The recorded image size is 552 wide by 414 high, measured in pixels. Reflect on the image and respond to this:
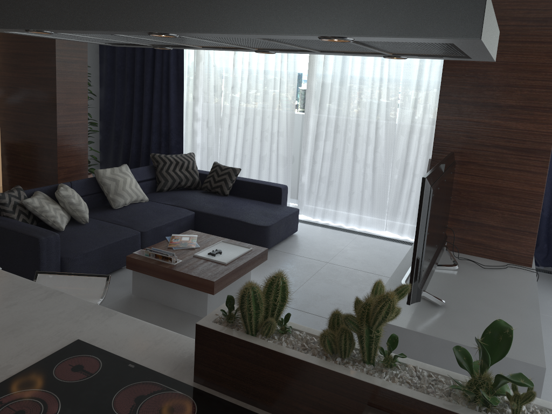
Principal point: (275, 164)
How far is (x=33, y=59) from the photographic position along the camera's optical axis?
18.4 ft

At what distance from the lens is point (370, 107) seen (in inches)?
218

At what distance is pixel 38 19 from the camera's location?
36.7 inches

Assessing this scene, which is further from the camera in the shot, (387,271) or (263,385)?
(387,271)

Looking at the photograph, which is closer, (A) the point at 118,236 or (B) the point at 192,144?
(A) the point at 118,236

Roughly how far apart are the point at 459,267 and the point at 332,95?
289cm

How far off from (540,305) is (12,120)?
6.09 m

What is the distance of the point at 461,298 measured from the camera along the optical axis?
288cm

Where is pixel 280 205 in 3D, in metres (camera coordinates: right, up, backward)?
(0.05, -0.47, -5.53)

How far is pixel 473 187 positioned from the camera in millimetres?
3579

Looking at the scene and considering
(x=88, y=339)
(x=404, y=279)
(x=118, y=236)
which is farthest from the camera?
(x=118, y=236)

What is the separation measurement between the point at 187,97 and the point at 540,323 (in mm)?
5256

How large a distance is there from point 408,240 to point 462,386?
450cm

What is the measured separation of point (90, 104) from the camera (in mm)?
7272

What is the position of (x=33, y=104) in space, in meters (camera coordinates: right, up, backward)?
(-2.91, 0.72, -5.70)

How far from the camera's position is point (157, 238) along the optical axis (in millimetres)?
4520

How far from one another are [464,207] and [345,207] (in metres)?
2.33

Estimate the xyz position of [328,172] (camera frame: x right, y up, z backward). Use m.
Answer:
(0.65, -0.10, -5.92)

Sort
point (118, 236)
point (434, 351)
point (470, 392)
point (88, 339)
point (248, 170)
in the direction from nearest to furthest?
1. point (470, 392)
2. point (88, 339)
3. point (434, 351)
4. point (118, 236)
5. point (248, 170)

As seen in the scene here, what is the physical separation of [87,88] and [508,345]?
5.69 m

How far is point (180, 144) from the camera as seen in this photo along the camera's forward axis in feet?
22.5

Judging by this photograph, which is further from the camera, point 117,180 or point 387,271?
point 117,180

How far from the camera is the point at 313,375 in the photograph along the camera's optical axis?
1.33 m
